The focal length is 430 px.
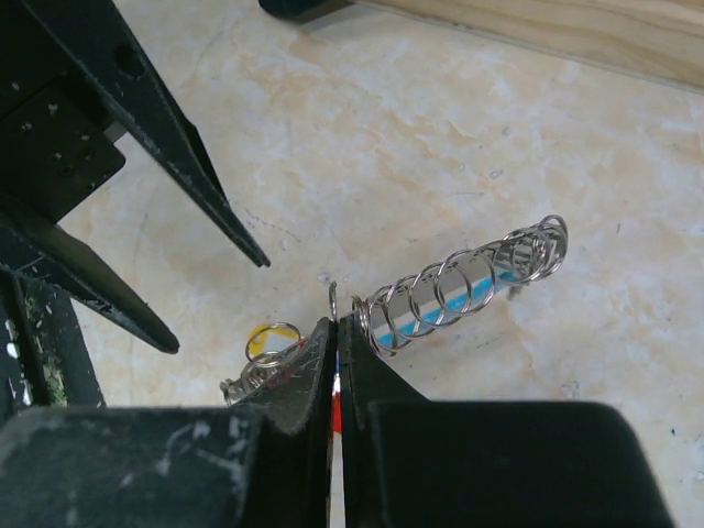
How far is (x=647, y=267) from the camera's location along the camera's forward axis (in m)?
0.287

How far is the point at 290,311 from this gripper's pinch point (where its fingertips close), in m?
0.146

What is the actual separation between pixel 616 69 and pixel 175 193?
35.4 centimetres

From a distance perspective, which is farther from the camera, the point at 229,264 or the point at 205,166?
the point at 229,264

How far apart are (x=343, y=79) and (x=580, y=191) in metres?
0.199

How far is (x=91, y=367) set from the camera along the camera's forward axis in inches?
11.49

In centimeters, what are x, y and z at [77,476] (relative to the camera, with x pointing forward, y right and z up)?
(3.0, -2.0, -1.5)

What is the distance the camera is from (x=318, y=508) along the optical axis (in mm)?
67

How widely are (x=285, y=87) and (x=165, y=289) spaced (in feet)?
0.603

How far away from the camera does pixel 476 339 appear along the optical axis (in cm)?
27.8

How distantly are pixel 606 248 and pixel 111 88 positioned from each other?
0.981ft

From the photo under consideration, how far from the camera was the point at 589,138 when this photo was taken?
0.319 m

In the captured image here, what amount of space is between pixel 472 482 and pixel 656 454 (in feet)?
0.972

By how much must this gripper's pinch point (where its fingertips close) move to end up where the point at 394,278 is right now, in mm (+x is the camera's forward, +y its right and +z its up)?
(144, 32, 13)

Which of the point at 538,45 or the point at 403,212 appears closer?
the point at 403,212

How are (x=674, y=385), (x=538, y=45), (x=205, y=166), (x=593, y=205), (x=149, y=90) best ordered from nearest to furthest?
(x=149, y=90) < (x=205, y=166) < (x=674, y=385) < (x=593, y=205) < (x=538, y=45)

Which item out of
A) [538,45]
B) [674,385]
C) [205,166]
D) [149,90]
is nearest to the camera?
[149,90]

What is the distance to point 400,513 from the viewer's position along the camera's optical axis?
30mm

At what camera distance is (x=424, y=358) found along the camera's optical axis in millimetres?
276

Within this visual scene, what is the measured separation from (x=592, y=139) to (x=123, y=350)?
1.202 feet

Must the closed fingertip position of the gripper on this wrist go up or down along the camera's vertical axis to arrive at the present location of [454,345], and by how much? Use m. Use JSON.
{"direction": "down", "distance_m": 0.030}

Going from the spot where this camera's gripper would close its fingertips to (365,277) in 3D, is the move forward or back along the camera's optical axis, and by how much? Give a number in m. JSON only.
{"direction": "forward", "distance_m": 0.145}

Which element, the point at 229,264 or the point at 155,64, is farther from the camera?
the point at 155,64

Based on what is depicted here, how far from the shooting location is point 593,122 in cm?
32.3

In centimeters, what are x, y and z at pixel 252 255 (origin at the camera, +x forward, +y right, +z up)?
(16.4, -3.8, 0.4)

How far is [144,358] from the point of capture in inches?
11.21

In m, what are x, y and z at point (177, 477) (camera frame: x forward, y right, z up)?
(0.030, -0.012, -0.015)
